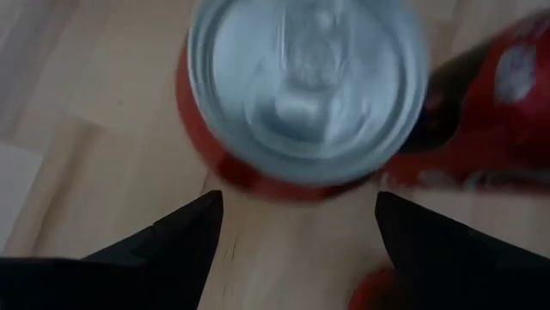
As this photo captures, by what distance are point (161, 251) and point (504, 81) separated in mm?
110

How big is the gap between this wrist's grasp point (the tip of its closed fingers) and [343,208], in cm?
8.4

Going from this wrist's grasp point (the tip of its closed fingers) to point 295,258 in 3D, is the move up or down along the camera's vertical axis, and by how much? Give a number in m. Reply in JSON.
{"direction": "down", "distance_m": 0.045}

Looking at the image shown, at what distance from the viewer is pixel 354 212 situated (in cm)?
18.6

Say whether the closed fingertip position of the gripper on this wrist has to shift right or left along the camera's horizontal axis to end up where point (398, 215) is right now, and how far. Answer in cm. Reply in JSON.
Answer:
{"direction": "right", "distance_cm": 3.0}

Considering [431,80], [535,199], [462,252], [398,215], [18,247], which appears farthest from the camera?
[535,199]

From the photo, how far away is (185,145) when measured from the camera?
6.87 inches

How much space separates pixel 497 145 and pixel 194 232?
0.10 meters

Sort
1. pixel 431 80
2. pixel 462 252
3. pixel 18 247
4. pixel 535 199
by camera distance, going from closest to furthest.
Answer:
pixel 462 252
pixel 431 80
pixel 18 247
pixel 535 199

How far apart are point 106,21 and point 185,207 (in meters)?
0.16

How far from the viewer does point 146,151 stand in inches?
6.72

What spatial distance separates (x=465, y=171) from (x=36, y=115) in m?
0.23

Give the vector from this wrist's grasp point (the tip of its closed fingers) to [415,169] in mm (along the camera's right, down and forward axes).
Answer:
(59, -13, 28)

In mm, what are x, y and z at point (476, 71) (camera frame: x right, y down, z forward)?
(71, -31, 98)

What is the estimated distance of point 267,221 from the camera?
0.18 metres

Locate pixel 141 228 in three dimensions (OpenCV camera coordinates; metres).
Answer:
(-0.081, 0.043, 0.166)

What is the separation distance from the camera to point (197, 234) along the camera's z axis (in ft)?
0.26

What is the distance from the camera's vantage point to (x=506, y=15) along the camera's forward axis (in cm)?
22.0

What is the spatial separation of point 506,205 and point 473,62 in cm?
15.7

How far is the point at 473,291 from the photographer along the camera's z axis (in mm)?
62

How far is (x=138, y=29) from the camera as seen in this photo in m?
0.18

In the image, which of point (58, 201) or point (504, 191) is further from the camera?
point (58, 201)

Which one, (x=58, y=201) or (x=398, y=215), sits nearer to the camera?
(x=398, y=215)

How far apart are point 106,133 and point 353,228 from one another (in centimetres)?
16.7

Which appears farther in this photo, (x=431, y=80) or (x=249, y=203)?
(x=249, y=203)

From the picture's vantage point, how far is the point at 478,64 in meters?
0.10

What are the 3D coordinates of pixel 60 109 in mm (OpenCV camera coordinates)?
(-130, -29, 166)
